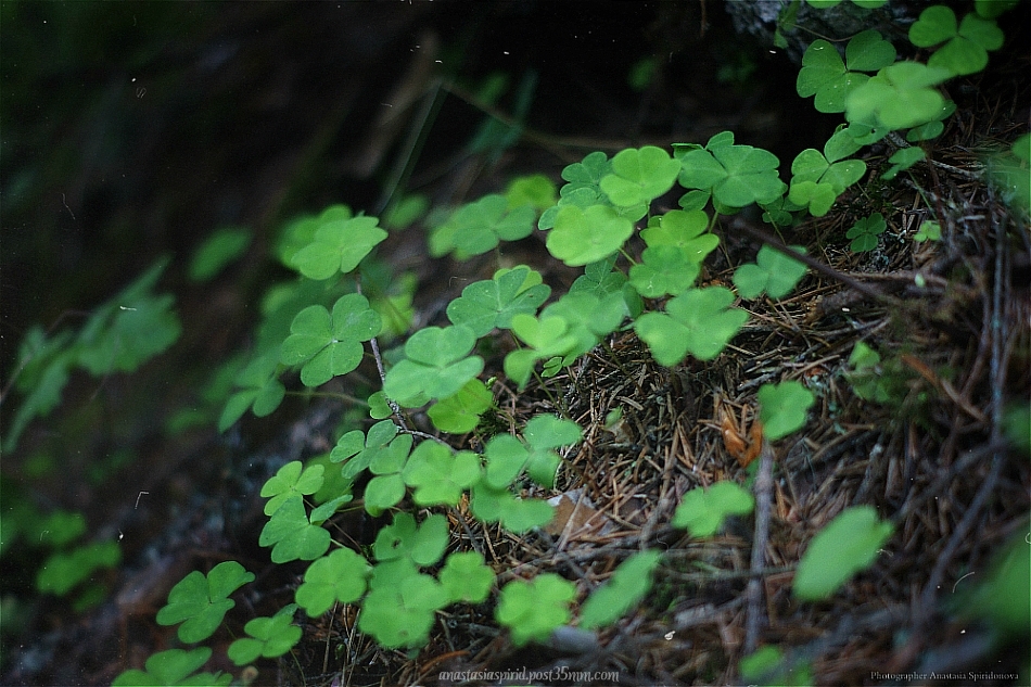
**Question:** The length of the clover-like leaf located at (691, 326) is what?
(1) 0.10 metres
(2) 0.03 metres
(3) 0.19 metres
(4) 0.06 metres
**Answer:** (2) 0.03 metres

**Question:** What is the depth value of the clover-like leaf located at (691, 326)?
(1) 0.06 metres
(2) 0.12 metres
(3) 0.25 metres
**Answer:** (3) 0.25 metres

